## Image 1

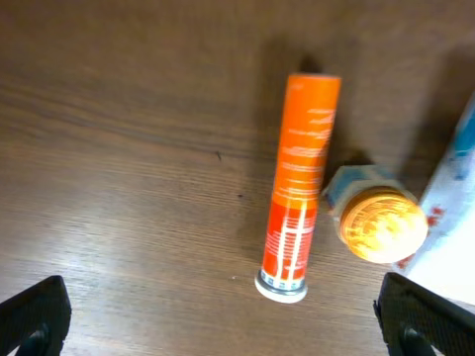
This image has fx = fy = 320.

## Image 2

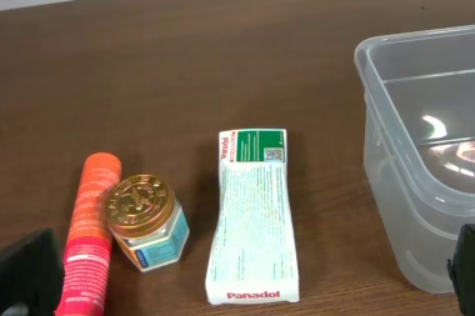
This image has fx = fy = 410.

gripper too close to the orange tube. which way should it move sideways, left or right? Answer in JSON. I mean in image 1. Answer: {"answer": "left"}
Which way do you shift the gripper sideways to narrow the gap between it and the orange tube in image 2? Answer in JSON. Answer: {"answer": "left"}
